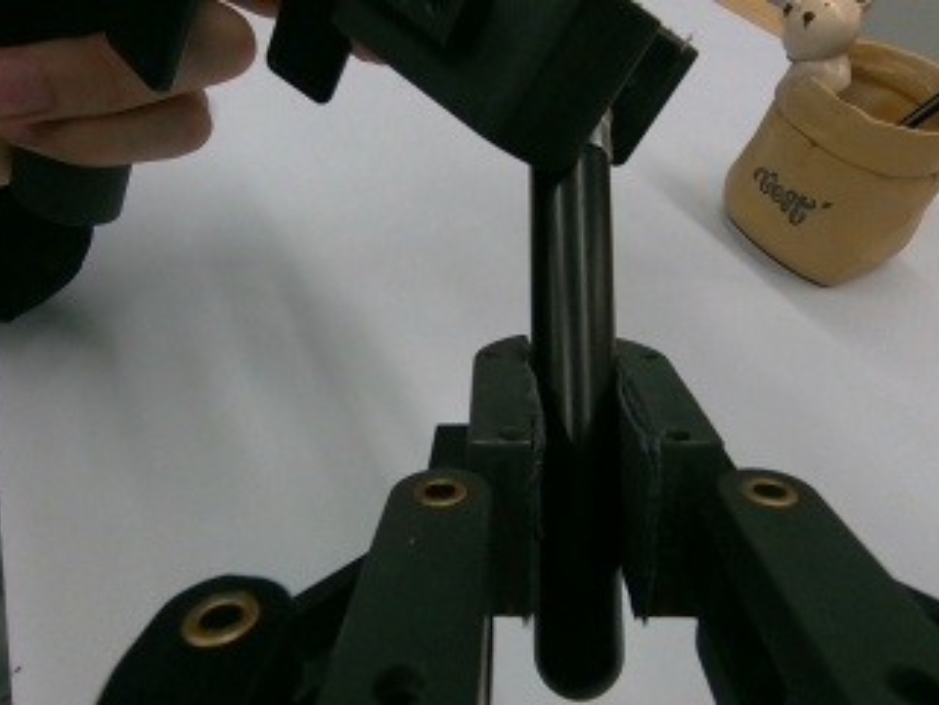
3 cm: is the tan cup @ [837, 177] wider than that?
yes
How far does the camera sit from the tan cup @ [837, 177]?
It's roughly 25.1 cm from the lens.
